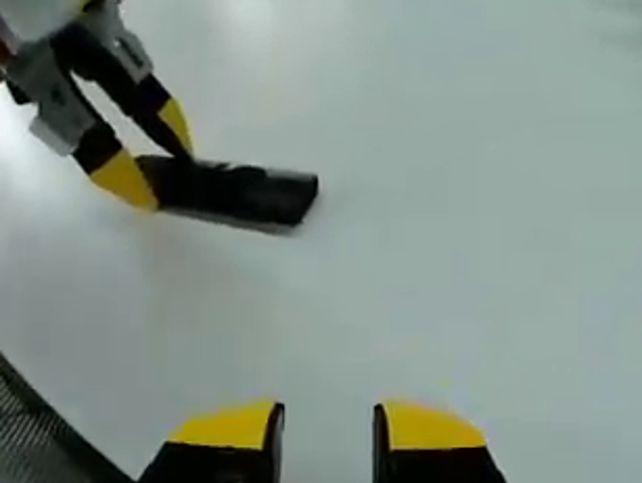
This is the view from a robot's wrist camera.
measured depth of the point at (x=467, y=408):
6.1 inches
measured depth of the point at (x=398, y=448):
3.5 inches
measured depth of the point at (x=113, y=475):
6.5 inches
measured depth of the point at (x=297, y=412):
6.7 inches
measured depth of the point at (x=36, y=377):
7.9 inches
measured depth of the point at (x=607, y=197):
8.0 inches
